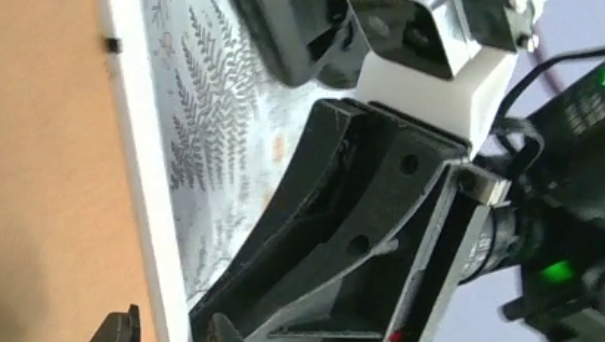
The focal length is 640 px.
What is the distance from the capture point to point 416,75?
0.258 metres

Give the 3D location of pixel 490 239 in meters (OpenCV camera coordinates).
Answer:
(0.077, 0.030, 0.282)

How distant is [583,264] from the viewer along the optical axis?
318mm

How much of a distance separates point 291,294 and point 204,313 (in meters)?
0.034

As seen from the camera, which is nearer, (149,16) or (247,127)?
(149,16)

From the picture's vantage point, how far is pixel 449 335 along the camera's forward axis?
0.898 m

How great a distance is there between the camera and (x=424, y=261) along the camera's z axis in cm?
24.8

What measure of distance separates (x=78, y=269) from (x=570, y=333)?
252 mm

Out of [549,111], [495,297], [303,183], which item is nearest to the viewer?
[303,183]

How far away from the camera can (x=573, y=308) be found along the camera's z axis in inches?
12.39

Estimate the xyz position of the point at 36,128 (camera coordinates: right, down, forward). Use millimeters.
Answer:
(-64, -11, 145)

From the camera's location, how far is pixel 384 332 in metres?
0.251

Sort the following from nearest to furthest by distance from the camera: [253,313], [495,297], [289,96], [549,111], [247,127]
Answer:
[253,313] < [549,111] < [247,127] < [289,96] < [495,297]

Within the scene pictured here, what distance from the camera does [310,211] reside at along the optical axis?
253 millimetres

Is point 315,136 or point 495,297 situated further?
point 495,297

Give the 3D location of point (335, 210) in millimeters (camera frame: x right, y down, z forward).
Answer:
(12, 16, 253)

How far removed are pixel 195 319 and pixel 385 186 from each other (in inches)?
3.32

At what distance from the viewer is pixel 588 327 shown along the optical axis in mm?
319

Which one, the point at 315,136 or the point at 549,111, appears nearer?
the point at 315,136

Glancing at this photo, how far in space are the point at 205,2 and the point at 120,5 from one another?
5.71 inches

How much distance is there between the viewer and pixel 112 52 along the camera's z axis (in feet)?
0.587

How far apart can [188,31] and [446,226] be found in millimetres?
144

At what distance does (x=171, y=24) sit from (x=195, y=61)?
28mm
